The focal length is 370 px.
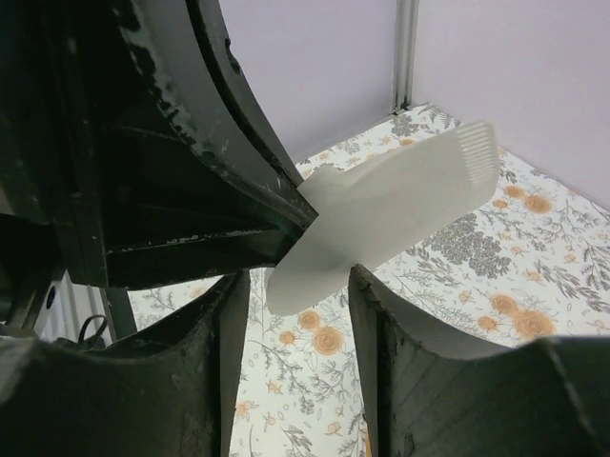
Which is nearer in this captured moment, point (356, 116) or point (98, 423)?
point (98, 423)

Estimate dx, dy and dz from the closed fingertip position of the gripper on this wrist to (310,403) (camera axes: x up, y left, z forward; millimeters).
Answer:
(-194, -10, 304)

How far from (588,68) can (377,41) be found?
0.368m

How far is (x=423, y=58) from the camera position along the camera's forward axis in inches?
30.04

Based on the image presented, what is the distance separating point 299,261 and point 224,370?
0.046m

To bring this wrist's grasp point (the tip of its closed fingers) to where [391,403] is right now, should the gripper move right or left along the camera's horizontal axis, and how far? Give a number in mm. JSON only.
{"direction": "right", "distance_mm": 22}

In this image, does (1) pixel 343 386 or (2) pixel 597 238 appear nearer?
(1) pixel 343 386

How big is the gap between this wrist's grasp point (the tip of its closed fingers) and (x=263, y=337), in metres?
0.394

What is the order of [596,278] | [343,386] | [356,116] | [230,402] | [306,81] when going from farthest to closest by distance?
[356,116] → [306,81] → [596,278] → [343,386] → [230,402]

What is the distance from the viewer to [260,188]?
0.308ft

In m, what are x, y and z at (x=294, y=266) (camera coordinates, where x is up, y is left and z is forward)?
(-0.013, 0.003, 0.135)

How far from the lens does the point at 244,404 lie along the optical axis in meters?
0.463

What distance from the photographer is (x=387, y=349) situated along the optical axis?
86 mm

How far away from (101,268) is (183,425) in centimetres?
5.2

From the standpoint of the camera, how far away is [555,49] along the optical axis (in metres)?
0.533

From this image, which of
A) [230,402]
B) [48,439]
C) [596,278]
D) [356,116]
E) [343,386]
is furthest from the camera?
[356,116]

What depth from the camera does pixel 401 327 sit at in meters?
0.084

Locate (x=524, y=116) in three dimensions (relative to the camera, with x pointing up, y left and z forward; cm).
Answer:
(19.2, -37.5, 62.6)

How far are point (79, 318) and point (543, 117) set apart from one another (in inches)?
31.64

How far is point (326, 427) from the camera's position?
1.421 feet

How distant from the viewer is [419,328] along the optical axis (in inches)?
3.31

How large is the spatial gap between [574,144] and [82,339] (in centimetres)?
80.3

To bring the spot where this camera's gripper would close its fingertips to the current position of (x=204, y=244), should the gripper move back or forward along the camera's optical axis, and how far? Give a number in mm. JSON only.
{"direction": "back", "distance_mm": 30}

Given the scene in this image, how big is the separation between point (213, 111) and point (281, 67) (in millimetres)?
651

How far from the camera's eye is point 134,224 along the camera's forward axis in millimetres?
99

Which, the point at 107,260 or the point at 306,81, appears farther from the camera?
the point at 306,81

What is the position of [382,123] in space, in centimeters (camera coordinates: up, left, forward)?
(22.7, -16.9, 79.3)
